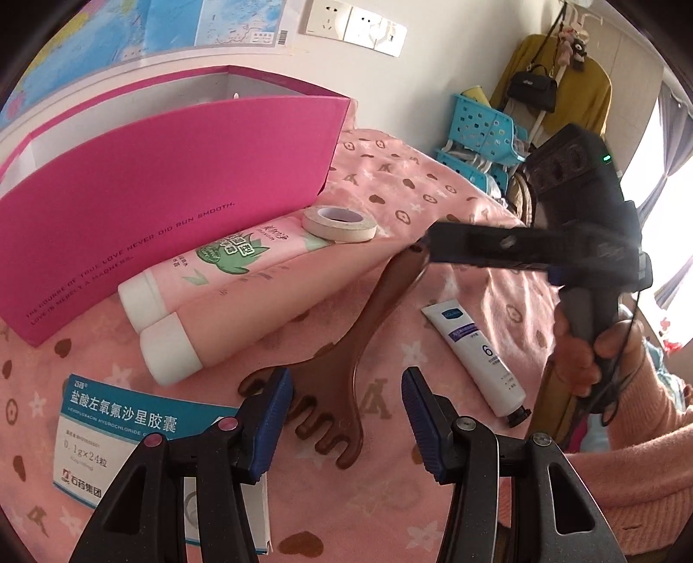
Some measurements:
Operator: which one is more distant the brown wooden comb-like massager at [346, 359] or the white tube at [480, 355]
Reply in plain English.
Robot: My answer is the white tube.
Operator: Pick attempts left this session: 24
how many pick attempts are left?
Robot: 24 pick attempts
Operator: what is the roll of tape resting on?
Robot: the pink tubes
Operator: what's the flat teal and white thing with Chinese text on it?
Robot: It's a medicine box for capsules.
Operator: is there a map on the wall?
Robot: Yes, part of a map is visible on the wall at the upper left.
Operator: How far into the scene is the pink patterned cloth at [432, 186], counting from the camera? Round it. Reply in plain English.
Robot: Somewhere near 32 cm.
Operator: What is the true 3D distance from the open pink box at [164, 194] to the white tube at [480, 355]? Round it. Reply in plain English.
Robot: My estimate is 21 cm.
